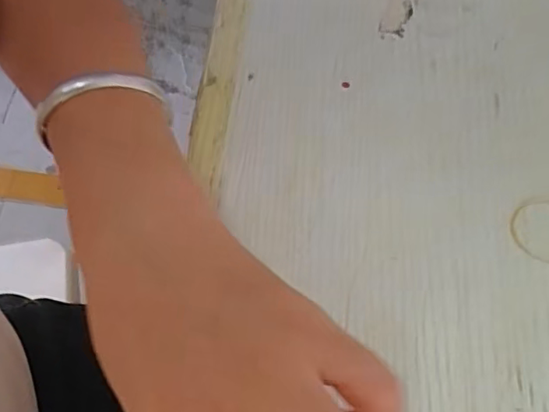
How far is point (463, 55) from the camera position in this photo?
1.137 feet

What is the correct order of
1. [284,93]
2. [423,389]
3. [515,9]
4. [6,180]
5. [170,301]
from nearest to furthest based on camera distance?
[170,301] < [423,389] < [284,93] < [515,9] < [6,180]

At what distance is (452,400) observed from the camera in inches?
9.51

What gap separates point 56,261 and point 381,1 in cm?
40.1

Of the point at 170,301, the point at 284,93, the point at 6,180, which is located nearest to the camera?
the point at 170,301

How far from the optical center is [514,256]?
279mm

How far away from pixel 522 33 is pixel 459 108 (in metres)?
0.084

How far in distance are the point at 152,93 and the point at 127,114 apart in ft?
0.071

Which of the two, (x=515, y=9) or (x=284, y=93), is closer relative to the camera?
(x=284, y=93)

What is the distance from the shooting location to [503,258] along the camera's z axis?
27.8 centimetres

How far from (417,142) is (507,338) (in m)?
0.110

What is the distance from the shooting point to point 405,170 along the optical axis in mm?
303

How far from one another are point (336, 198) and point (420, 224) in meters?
0.043

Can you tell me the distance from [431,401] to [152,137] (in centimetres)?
15.9

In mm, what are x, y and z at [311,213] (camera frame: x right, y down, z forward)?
(18, 4, 286)

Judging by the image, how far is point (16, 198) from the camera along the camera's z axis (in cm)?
107.4

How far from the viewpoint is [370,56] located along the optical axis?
34.4cm

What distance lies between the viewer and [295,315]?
6.55 inches

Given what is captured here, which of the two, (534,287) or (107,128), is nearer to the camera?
(107,128)

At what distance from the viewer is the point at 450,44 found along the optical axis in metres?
0.348

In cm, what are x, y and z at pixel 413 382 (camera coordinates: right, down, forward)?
(5.9, 7.6, 24.3)

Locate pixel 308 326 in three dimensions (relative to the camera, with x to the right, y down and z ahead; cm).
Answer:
(1.0, 3.6, 16.5)
